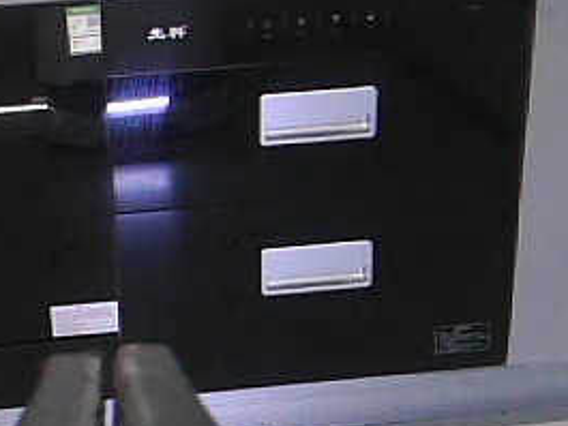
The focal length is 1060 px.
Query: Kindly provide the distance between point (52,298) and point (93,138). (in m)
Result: 0.25 metres
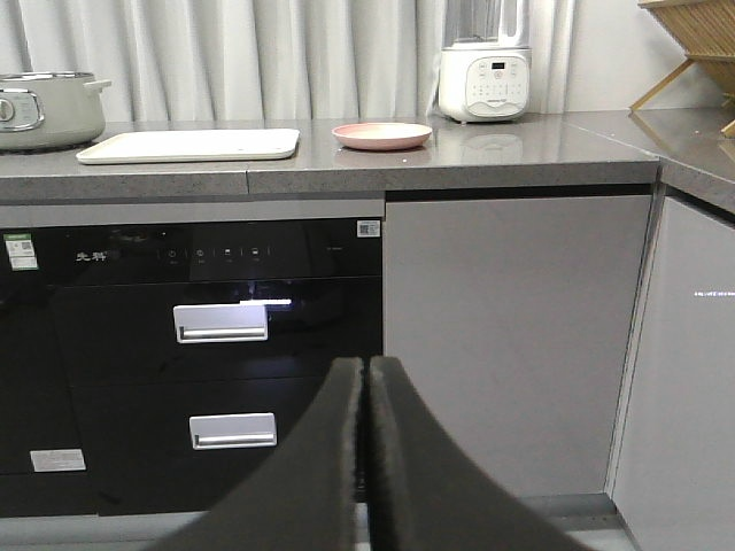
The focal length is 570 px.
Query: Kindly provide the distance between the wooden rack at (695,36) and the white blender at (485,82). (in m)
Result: 0.49 metres
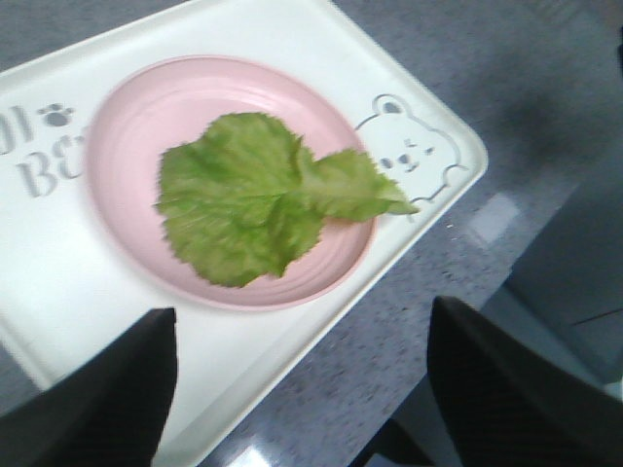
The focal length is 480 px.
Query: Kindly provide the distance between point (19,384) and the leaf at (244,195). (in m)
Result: 0.16 metres
